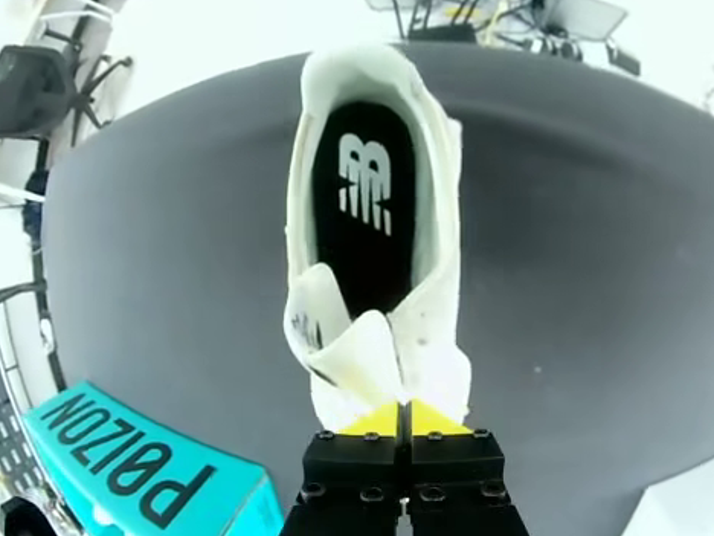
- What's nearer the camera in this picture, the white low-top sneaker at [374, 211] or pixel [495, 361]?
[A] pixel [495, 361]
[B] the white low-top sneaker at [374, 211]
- B
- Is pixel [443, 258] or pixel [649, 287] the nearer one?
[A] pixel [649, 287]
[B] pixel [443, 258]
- B
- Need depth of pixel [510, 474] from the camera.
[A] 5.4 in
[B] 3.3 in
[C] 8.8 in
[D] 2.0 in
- C
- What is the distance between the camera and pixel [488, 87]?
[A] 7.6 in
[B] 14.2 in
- A
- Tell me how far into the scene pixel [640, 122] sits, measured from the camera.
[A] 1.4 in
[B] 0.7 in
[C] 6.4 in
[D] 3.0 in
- C
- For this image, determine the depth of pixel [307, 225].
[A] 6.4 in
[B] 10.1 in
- A
